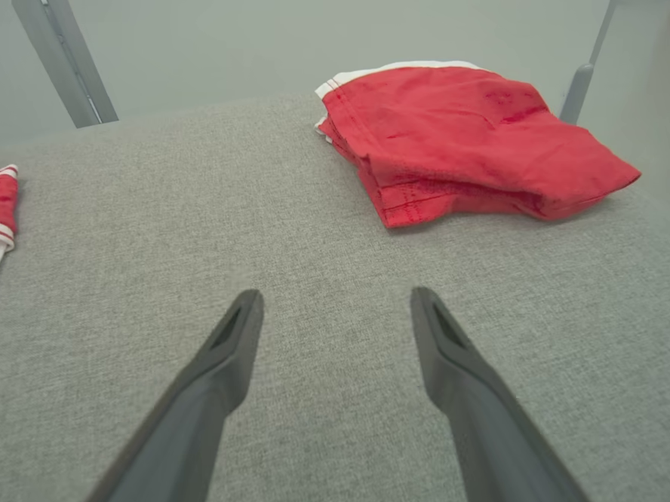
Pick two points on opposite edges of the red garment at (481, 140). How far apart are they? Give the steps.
Real span ≈ 16.8 cm
Opposite edges: (337, 148), (591, 135)
Apparent span = √((591 − 337)² + (148 − 135)²) = 254 px
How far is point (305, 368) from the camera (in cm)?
15.9
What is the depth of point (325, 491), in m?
0.131
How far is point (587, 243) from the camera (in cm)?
20.5
